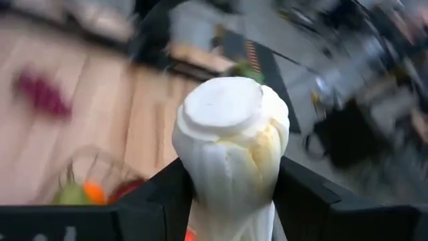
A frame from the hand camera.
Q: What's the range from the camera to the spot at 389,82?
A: 8.9 feet
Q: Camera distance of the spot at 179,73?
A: 2.4 feet
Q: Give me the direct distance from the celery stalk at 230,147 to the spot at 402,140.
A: 10.5 feet
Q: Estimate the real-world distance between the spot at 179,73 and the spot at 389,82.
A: 10.1 feet
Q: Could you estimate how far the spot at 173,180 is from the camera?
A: 0.2 feet
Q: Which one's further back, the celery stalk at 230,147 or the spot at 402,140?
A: the spot at 402,140
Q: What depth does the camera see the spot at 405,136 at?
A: 8.1 feet
